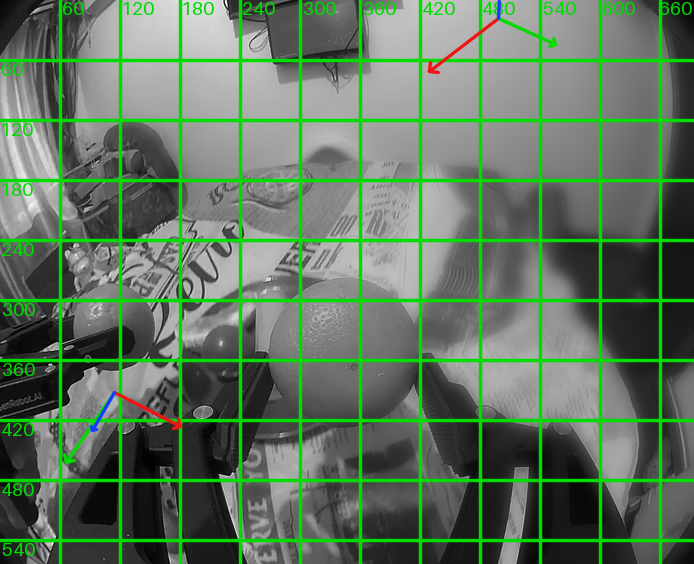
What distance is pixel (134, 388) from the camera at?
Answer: 22.3cm
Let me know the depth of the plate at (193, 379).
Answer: 21.8cm
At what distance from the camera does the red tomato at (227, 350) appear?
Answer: 21.3cm
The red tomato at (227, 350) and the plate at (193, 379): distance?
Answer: 5.4cm
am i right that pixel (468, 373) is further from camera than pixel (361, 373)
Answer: yes
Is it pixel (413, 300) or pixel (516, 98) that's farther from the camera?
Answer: pixel (516, 98)
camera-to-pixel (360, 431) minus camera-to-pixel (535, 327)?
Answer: -4.3cm
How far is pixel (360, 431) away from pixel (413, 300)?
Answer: 14.8cm
